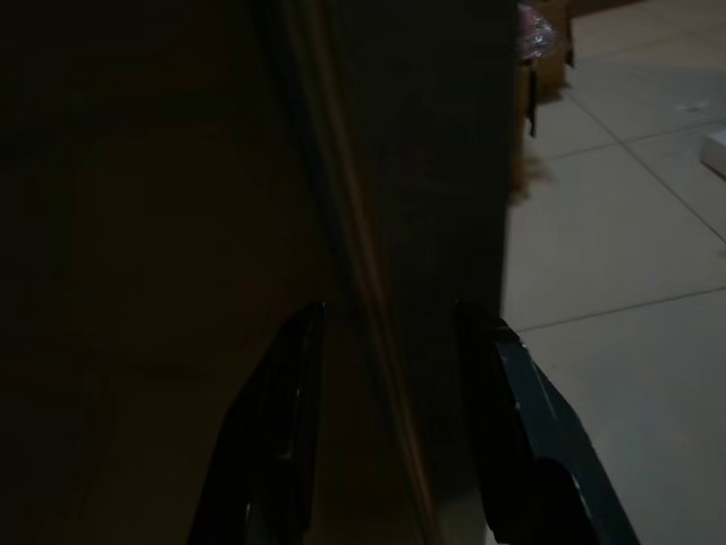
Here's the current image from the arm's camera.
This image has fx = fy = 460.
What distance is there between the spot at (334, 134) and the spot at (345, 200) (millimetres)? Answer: It's about 13 mm.
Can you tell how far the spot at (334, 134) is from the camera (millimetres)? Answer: About 81 mm from the camera.
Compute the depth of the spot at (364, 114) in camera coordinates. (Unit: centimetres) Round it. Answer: Roughly 9 cm from the viewpoint.
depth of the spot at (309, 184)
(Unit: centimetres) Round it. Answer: About 9 cm.
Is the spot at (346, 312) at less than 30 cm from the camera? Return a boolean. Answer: true
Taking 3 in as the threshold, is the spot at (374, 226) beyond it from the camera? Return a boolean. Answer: true
